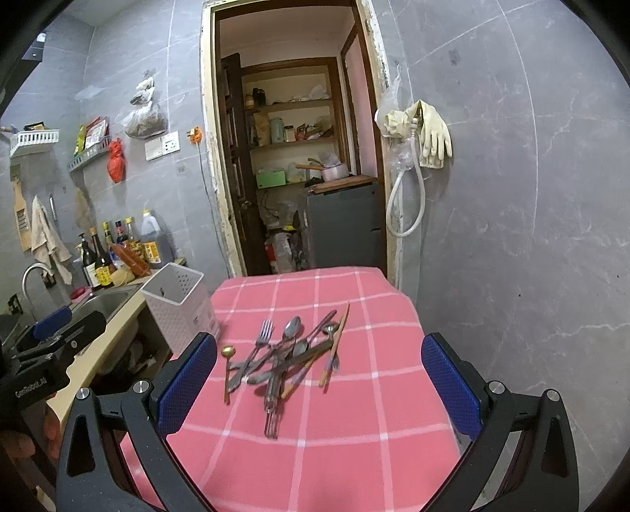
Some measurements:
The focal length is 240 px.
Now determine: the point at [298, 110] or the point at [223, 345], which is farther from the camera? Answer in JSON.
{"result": "point at [298, 110]"}
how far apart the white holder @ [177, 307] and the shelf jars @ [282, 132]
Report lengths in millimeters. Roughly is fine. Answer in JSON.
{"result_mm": 2039}
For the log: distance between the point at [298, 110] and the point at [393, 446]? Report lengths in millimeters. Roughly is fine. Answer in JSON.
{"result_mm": 2392}
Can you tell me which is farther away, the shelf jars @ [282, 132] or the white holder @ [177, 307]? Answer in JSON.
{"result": "shelf jars"}
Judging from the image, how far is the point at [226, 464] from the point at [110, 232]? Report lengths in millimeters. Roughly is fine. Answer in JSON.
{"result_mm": 1142}
